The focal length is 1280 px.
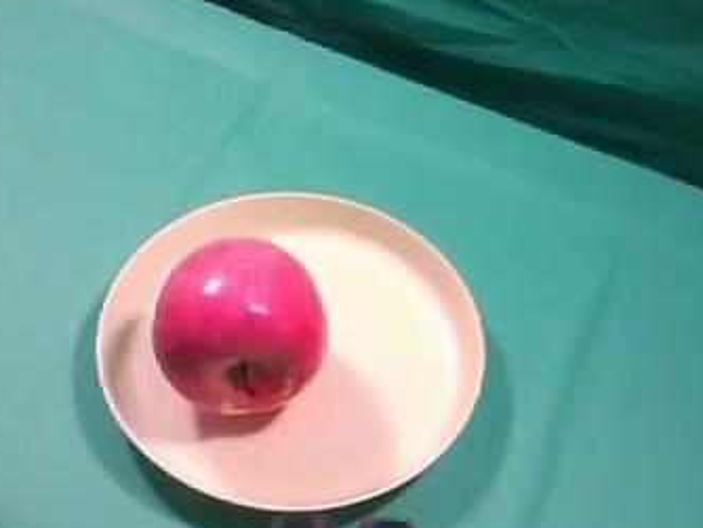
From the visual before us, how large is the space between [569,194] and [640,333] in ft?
0.309

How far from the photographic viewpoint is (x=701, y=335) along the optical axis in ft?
1.937

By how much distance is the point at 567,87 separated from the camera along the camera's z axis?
66.7 cm

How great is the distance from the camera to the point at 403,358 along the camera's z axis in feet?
1.827

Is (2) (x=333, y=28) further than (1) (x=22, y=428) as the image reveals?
Yes

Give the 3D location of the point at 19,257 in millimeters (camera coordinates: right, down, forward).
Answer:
(-148, -3, 570)

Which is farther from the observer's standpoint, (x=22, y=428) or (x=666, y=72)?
(x=666, y=72)

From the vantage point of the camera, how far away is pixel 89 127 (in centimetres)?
63.6

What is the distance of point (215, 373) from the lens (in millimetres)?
477

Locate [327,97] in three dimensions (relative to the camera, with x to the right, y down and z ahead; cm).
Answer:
(-1.3, -8.7, 67.9)

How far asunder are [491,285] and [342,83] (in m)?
0.154

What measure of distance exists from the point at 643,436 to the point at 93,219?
26.5cm

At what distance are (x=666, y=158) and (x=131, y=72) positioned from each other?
279 mm

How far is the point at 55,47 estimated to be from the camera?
0.678 meters

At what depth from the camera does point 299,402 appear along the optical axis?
0.531 meters

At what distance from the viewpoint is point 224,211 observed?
57.9 centimetres

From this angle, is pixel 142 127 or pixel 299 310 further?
pixel 142 127

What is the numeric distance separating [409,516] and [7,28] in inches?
13.96

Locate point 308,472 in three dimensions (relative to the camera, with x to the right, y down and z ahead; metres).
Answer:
(-0.017, 0.084, 0.511)

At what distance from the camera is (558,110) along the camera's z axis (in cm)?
67.8

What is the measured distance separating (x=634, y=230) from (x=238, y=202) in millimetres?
199
